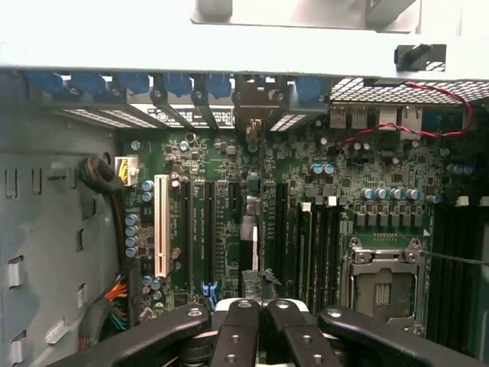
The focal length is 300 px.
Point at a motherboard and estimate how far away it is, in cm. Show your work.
Location: (316, 209)
Edges: (125, 202), (432, 224)
Span in the image = sqrt((432 - 125)^2 + (224 - 202)^2) = 308 px
True span: about 27.4 cm
Distance = focal length * true span / span in the image = 300 * 27.4 / 308 = 26.7 cm
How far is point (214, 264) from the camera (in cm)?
26.3
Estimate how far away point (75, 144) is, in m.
0.193
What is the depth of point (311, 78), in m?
0.133
